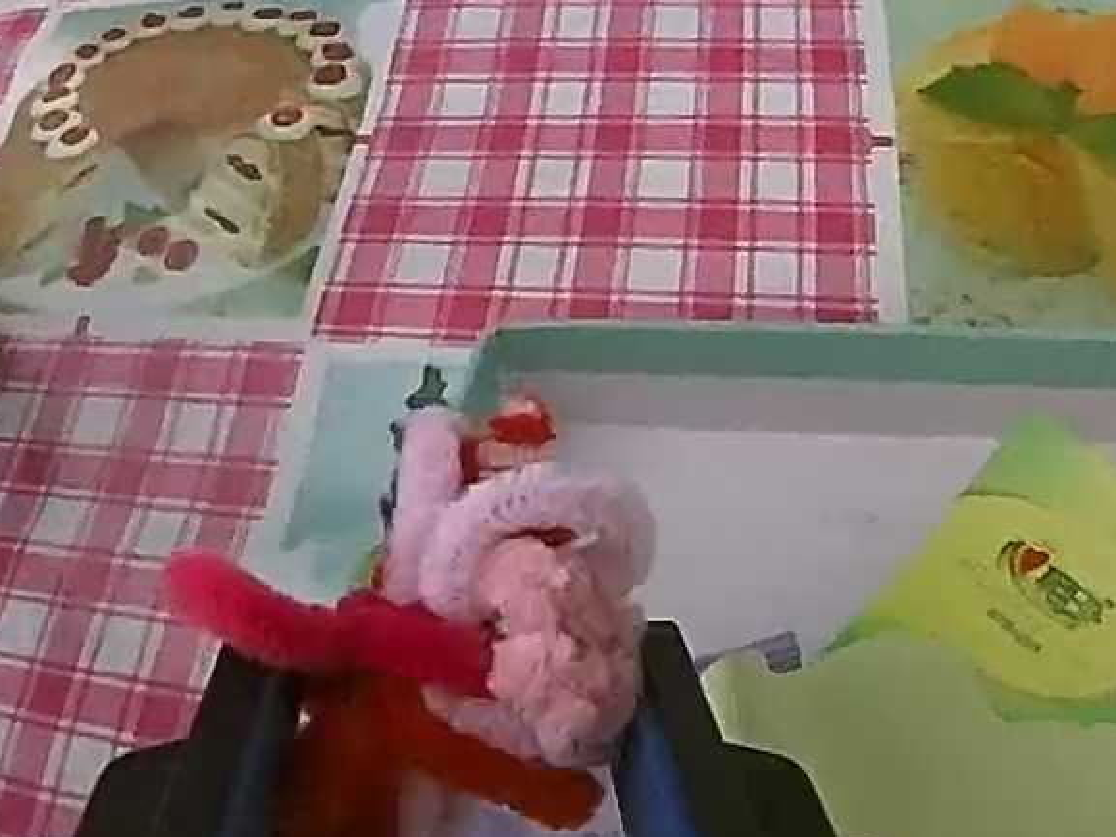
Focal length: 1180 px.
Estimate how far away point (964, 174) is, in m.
0.25
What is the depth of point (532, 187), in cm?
27.3
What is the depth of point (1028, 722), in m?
0.16
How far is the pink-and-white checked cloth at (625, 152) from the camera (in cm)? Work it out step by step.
Real size ≈ 12.4 cm
Opposite edges: (357, 155), (871, 151)
Apparent size = √((871 - 357)² + (155 - 151)²) = 514 px
Distance = focal length × real size / apparent size = 1180 × 12.4 / 514 = 28.5 cm
